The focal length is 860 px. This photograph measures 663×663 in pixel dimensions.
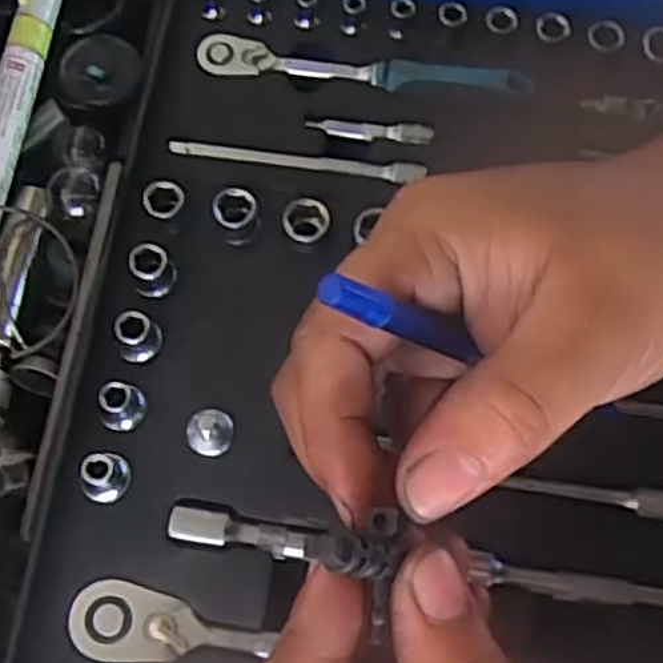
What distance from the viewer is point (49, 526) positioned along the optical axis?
0.279 metres

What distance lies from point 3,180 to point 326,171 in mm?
120

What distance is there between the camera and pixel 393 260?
202 mm

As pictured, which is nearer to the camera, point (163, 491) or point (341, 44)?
point (163, 491)

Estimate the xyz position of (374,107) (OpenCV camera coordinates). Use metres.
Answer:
(0.017, -0.087, 0.345)

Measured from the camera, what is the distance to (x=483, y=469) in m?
0.187

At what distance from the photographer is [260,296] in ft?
1.030

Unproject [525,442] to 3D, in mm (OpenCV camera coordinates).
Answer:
(42, 24, 186)

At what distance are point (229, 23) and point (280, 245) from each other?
0.104 meters

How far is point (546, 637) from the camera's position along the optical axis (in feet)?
0.898

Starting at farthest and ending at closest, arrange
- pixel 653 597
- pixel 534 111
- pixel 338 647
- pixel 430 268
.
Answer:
pixel 534 111 → pixel 653 597 → pixel 430 268 → pixel 338 647

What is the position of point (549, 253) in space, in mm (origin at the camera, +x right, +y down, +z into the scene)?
(49, -17, 200)

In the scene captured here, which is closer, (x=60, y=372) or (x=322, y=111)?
(x=60, y=372)

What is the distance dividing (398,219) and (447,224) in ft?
0.039

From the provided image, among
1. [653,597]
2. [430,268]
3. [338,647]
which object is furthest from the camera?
[653,597]

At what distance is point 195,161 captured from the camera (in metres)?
0.339

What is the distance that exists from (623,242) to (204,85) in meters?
0.202

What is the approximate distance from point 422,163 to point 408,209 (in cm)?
13.0

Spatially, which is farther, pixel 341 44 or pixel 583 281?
pixel 341 44

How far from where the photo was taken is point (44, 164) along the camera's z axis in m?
0.335

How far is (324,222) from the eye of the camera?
31.5 cm

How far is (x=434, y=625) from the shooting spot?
0.181 m

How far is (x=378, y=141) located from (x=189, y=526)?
165 millimetres
